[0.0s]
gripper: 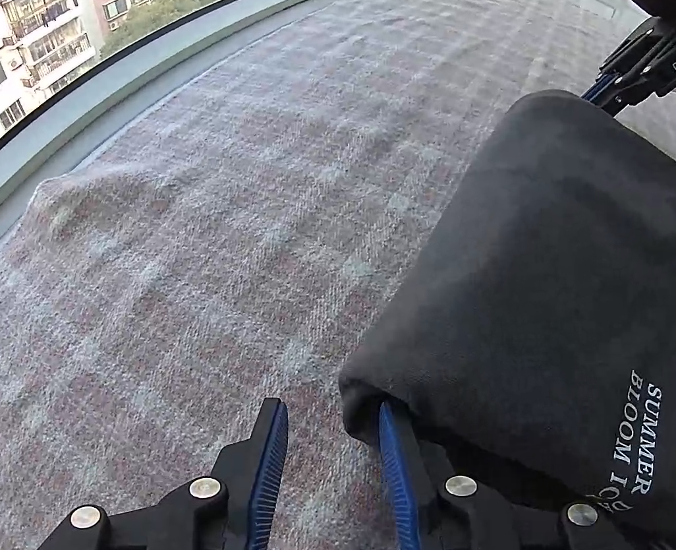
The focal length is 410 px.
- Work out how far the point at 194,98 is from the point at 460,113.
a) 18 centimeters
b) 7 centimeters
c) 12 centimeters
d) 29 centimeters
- a) 18 centimeters
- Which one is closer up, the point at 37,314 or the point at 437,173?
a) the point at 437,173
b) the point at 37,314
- b) the point at 37,314
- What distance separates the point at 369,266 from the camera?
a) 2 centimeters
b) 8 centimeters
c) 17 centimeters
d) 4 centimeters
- c) 17 centimeters
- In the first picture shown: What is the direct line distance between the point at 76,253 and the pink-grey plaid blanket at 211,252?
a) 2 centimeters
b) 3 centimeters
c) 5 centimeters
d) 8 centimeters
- d) 8 centimeters
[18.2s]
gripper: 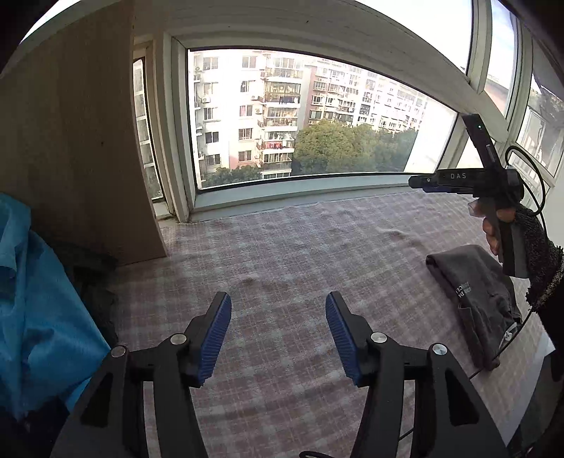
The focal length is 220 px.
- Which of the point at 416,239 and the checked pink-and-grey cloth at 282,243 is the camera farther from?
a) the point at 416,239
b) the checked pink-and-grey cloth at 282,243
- a) the point at 416,239
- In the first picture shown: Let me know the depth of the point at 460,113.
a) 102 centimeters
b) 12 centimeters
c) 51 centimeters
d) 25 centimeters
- d) 25 centimeters
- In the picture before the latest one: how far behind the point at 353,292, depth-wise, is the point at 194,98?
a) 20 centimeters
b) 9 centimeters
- b) 9 centimeters
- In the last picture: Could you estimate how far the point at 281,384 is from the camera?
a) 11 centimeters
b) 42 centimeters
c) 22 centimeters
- c) 22 centimeters
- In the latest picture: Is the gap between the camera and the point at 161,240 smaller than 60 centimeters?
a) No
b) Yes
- b) Yes
